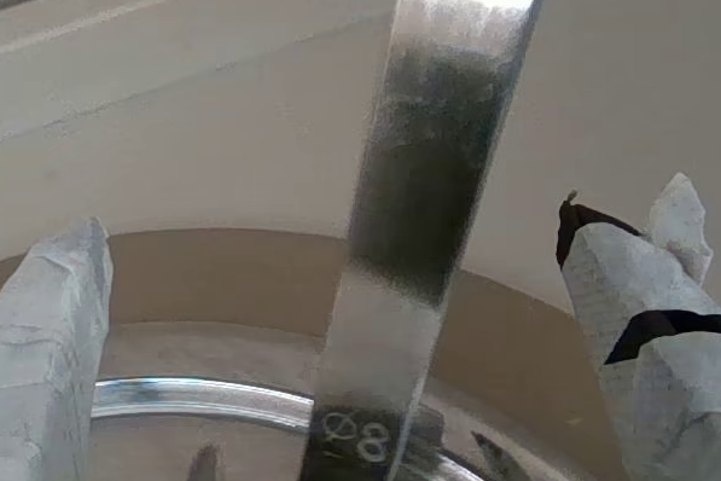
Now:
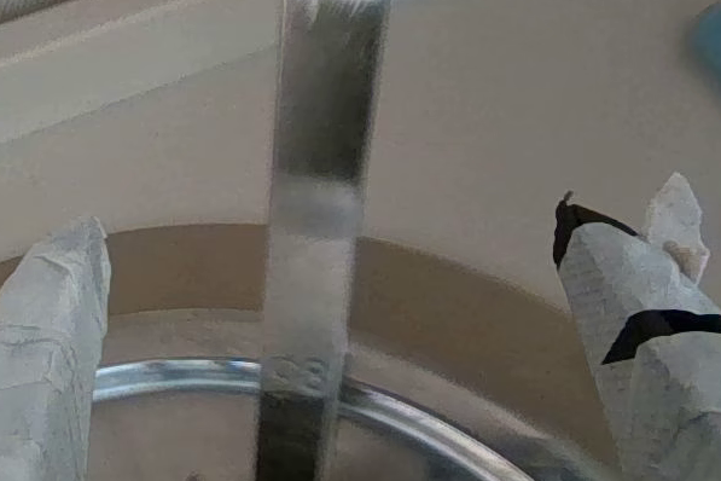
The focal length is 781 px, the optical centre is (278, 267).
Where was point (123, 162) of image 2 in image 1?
[142, 156]
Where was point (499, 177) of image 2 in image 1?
[566, 186]
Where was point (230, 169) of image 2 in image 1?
[257, 167]
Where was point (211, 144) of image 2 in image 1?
[240, 139]
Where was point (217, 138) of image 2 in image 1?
[247, 133]
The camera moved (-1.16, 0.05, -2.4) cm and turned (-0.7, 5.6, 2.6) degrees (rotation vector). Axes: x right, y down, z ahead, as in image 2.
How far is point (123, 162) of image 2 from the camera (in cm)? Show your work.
Same point in image 1: (142, 156)
Lens distortion: small
Without the rotation = (142, 156) rotated by (0.7, -5.6, -2.6) degrees = (56, 152)
Shift in x = 56 - 123 = -67 px
Pixels from centre = 56 - 278 = -222 px
Depth = (focal length * move right - pixels from centre * move ahead) / shift = (781 * (-1.16) - (-222) * (-2.4)) / (-67) = (-905.96 - 532.8) / (-67) = -1438.76 / (-67) = 21.5 cm
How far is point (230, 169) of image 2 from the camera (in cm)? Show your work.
Same point in image 1: (257, 167)
Lens distortion: small
Without the rotation = (257, 167) rotated by (0.7, -5.6, -2.6) degrees = (175, 159)
Shift in x = 175 - 230 = -55 px
Pixels from centre = 175 - 278 = -103 px
Depth = (focal length * move right - pixels from centre * move ahead) / shift = (781 * (-1.16) - (-103) * (-2.4)) / (-55) = (-905.96 - 247.2) / (-55) = -1153.16 / (-55) = 21.0 cm
